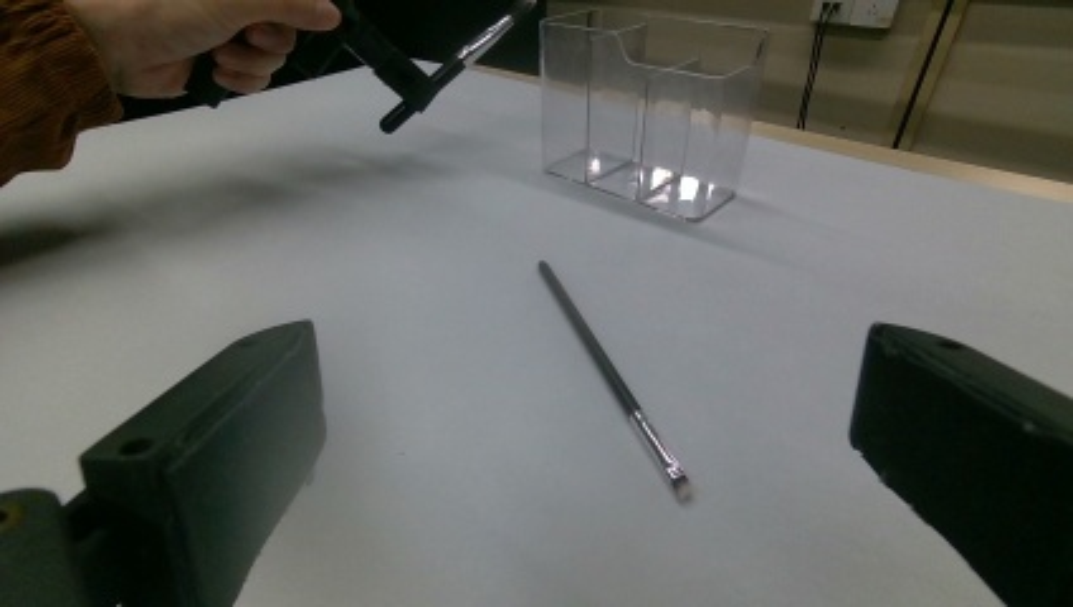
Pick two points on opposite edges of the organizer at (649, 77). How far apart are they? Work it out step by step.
True span ≈ 13.0 cm
Opposite edges: (542, 97), (747, 127)
Span in the image = √((747 − 542)² + (127 − 97)²) = 207 px
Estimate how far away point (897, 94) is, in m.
1.276
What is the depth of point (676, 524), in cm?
17.2
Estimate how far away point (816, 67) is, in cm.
133.8
